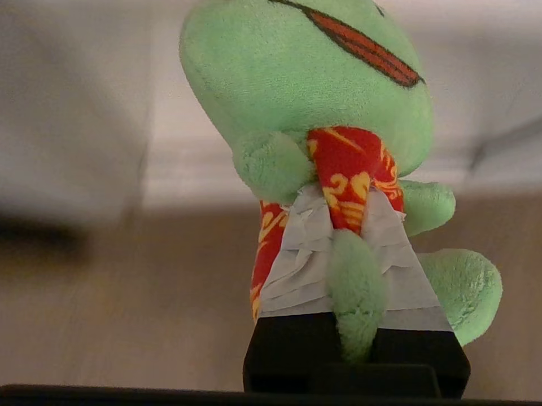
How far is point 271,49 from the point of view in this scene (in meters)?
0.121

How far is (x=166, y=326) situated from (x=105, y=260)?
16.9 centimetres

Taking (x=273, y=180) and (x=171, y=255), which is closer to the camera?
(x=273, y=180)

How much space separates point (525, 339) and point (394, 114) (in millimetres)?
989

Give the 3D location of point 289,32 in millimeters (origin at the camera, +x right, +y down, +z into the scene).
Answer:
(6, -57, 122)

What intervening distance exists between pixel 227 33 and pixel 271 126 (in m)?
0.033

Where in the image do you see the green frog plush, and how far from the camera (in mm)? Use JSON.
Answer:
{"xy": [309, 85], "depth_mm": 124}

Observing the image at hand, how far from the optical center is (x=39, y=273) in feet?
2.242

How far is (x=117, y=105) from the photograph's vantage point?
0.519 meters

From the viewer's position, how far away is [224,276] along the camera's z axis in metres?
0.751

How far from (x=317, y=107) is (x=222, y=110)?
0.109ft

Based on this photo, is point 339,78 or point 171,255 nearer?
point 339,78

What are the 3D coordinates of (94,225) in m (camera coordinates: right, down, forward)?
(-0.321, 0.042, 0.698)

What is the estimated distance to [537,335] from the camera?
2.792 feet

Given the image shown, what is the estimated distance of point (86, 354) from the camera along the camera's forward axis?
2.233 ft

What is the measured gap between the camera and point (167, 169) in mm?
702

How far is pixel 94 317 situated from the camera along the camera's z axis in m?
0.692
